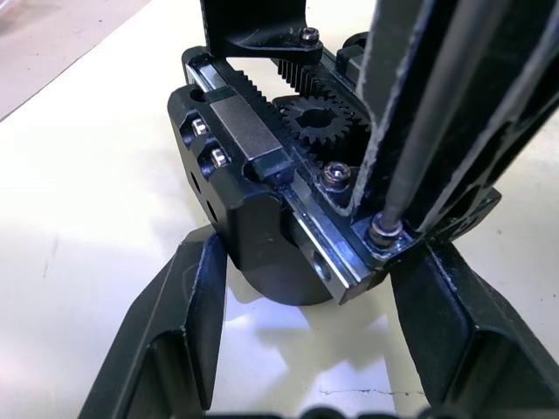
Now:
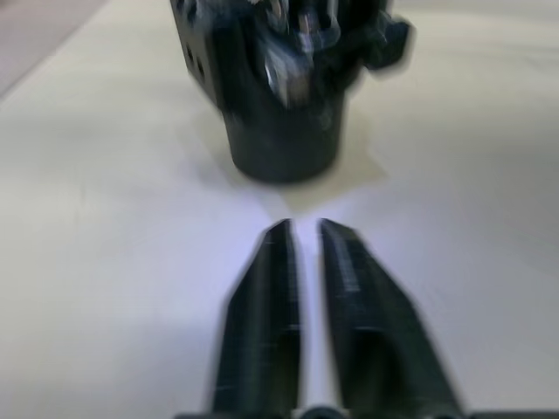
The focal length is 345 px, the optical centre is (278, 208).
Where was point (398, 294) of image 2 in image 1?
on the gripper
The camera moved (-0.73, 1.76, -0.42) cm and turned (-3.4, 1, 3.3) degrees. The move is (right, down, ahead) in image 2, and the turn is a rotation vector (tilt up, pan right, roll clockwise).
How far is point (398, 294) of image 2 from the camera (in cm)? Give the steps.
In image 1: it moves with the camera, so can't triangulate
Estimated depth ≈ 7.2 cm
